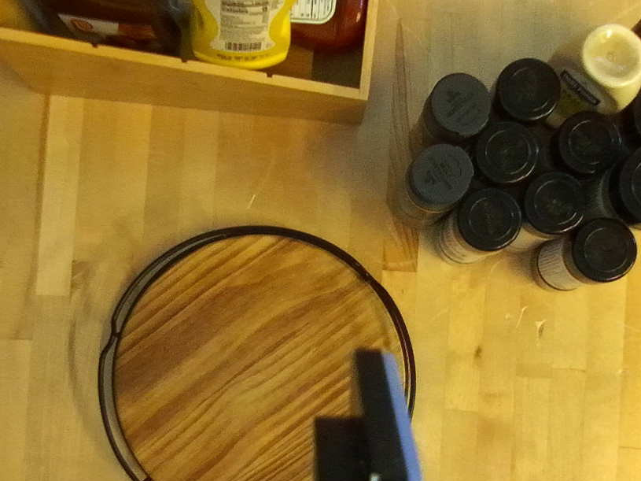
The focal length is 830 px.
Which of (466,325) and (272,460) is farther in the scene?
(466,325)

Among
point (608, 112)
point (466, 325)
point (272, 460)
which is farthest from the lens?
point (466, 325)

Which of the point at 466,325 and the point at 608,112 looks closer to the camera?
the point at 608,112

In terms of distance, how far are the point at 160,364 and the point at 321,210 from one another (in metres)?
0.18

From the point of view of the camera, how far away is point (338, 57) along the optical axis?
685 mm

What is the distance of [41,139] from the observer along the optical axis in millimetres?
683

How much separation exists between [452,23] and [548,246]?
0.21m

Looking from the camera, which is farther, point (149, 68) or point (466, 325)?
point (466, 325)

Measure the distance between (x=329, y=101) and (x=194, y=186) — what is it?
13.3 centimetres

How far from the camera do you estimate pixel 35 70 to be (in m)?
0.63

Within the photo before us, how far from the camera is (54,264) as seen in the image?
2.199 feet

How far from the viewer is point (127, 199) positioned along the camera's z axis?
678 mm

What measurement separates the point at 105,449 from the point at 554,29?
1.643 feet

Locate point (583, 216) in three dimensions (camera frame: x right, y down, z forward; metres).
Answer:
(0.180, -0.016, 0.579)

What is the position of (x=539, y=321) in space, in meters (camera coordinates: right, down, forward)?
(0.176, 0.066, 0.673)

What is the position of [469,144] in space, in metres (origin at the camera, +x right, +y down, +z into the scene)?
(0.103, -0.065, 0.588)

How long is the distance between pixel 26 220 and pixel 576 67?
1.427 ft

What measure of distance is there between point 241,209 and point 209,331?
10.5 centimetres

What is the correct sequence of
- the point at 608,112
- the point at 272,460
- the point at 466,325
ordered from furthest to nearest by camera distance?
1. the point at 466,325
2. the point at 272,460
3. the point at 608,112

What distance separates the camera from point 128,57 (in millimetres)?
585

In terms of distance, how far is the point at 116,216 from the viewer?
2.219 ft

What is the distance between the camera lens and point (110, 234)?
67.4 centimetres

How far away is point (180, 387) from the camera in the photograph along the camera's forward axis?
63.5 centimetres
